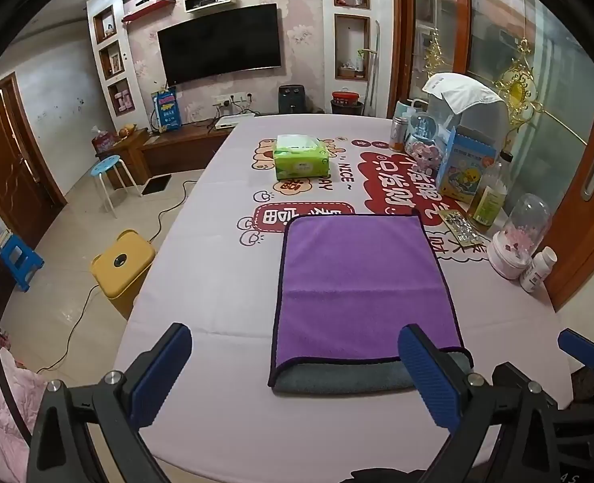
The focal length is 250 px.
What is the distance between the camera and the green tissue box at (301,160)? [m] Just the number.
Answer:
0.574
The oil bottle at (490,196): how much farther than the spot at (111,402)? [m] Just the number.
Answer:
0.356
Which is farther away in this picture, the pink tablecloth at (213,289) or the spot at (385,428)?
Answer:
pink tablecloth at (213,289)
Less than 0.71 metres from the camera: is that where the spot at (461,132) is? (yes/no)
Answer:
Yes.
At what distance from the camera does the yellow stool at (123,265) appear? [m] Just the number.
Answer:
0.825
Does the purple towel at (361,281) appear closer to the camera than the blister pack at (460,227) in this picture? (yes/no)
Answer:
Yes.
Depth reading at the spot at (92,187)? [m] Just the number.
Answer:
2.252
